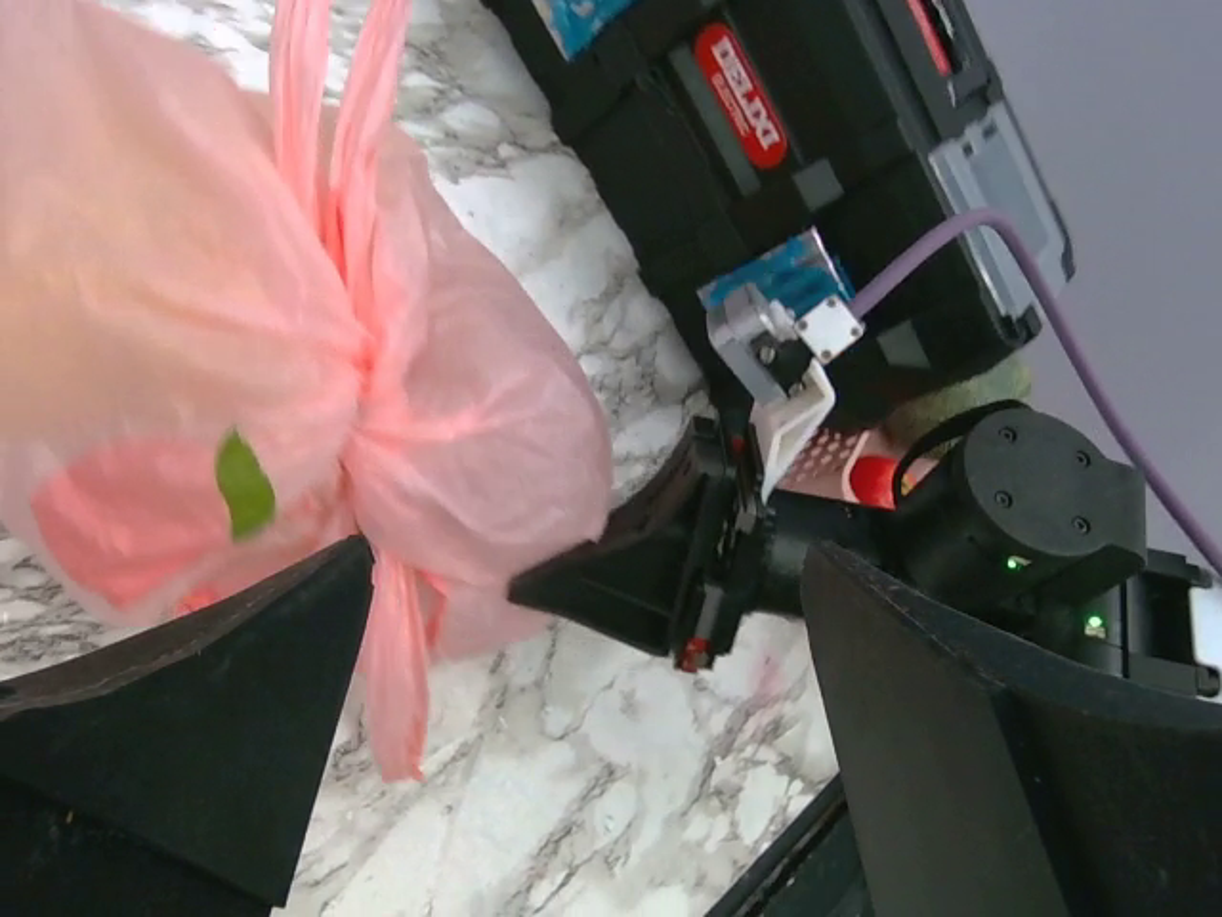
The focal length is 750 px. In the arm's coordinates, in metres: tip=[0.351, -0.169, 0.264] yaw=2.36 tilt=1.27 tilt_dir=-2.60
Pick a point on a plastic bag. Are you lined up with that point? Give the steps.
Plastic bag: pixel (270, 358)
Going straight down, the gripper lands at: (268, 641)
Gap right in the image: about -0.041 m
Gap up in the image: about 0.078 m
Image right, in the arm's axes = (cos(yaw), sin(yaw)) = (cos(2.36), sin(2.36)) = (-0.710, 0.704)
Image up, in the arm's axes = (-sin(yaw), cos(yaw)) = (-0.704, -0.710)
Move = gap right * image right + gap up * image up = -0.041 * (-0.710, 0.704) + 0.078 * (-0.704, -0.710) = (-0.026, -0.084) m
Goal = tip + move = (0.351, -0.169) + (-0.026, -0.084) = (0.325, -0.253) m
Length of the move = sqrt((-0.026)^2 + (-0.084)^2) = 0.088 m
Lined up (within 0.02 m)? 0.088 >= 0.02, so no
